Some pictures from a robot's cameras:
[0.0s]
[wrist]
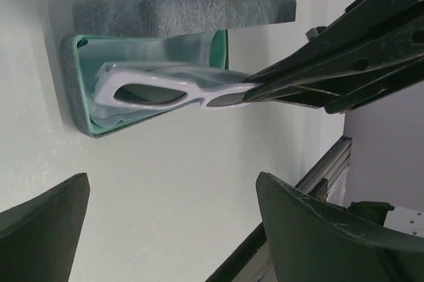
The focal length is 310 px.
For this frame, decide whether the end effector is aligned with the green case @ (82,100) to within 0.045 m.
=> no
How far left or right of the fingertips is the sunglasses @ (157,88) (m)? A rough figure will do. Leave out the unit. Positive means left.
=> 0.01
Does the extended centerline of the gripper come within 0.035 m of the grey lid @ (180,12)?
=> no
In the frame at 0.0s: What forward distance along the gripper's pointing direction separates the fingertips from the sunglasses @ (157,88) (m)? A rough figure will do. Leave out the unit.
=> 0.08
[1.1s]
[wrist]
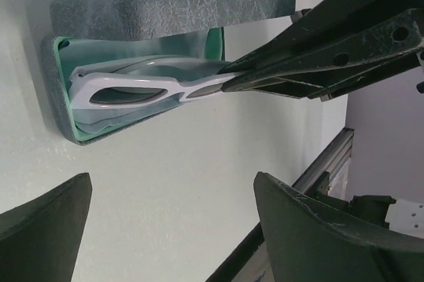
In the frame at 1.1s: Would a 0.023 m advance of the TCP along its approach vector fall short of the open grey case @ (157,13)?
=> yes
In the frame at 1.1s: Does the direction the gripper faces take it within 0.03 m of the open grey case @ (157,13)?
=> no
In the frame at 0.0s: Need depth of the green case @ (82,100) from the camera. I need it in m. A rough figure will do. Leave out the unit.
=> 0.19
